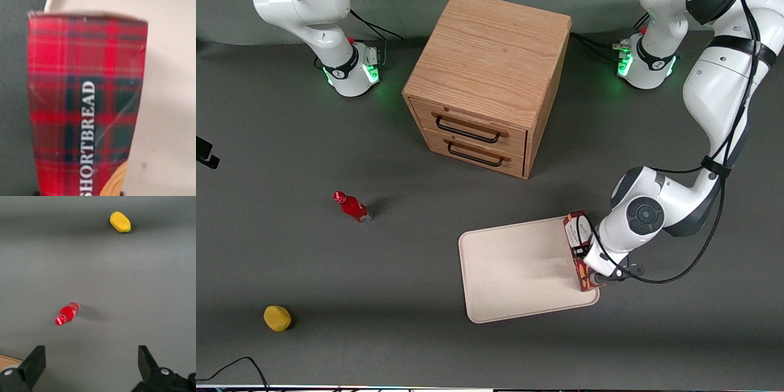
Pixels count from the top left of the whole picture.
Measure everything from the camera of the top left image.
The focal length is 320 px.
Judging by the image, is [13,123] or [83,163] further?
[13,123]

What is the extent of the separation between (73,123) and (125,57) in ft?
0.098

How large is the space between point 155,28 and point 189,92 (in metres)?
0.041

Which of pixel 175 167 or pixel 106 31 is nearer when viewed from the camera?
pixel 106 31

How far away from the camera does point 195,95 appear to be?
0.611ft

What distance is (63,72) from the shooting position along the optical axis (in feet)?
0.368

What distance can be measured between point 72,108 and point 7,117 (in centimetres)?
9.1

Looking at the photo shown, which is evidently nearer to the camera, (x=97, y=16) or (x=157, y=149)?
(x=97, y=16)

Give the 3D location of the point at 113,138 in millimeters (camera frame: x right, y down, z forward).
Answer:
(6, 15, 120)

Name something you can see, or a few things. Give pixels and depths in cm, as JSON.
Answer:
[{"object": "box", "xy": [84, 147], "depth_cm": 11.8}]

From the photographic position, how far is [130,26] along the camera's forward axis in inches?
4.46

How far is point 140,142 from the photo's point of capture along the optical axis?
0.613ft

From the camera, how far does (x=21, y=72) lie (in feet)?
0.626

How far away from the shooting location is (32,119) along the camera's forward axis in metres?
0.119

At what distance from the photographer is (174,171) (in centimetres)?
18.9

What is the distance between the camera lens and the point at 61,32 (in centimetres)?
11.0

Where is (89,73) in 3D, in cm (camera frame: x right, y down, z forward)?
(-0.3, -0.8, 11.3)
